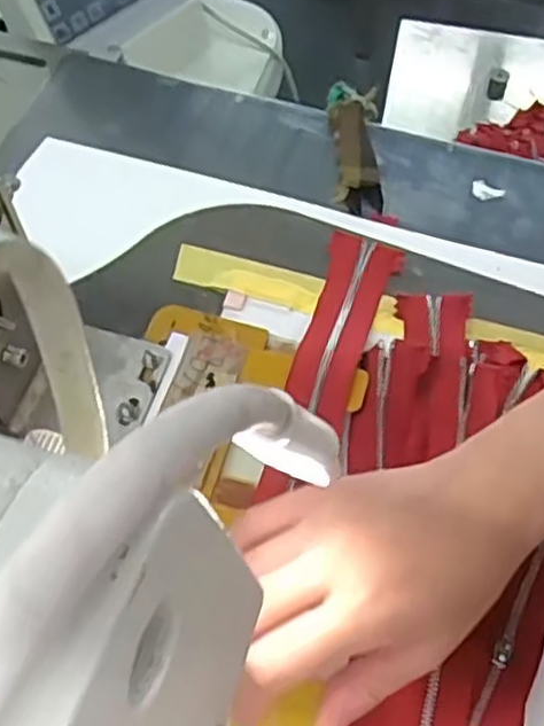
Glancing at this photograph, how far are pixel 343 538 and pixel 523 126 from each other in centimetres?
67.4

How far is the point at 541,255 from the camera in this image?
451mm

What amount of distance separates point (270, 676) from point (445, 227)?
29.0 cm

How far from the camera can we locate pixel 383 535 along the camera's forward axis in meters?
0.289

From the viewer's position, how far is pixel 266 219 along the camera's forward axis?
46.4cm

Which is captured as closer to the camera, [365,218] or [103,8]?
[365,218]

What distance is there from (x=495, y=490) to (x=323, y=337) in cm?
14.0

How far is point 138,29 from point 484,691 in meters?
0.599

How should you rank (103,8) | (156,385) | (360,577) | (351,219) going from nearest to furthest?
(360,577) → (156,385) → (351,219) → (103,8)

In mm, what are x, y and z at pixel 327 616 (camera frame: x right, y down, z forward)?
(20, 88, 272)

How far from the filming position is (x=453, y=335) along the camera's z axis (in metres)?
0.412

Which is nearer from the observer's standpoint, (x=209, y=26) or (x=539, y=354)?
(x=539, y=354)

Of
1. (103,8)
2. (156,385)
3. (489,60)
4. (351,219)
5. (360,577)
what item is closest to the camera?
(360,577)

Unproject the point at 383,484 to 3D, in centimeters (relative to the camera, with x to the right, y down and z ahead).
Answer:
(4.5, 4.9, 31.2)

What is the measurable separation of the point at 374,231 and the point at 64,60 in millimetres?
256

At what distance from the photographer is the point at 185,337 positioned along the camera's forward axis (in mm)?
412

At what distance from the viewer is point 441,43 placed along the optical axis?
3.242 feet

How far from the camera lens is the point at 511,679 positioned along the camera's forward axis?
1.061 ft

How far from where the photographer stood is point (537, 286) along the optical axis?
1.420 feet

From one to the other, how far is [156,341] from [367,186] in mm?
160

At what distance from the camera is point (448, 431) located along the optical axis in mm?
378

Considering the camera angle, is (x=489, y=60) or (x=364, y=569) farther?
(x=489, y=60)

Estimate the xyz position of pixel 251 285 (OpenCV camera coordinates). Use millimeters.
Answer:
(-10, -42, 437)
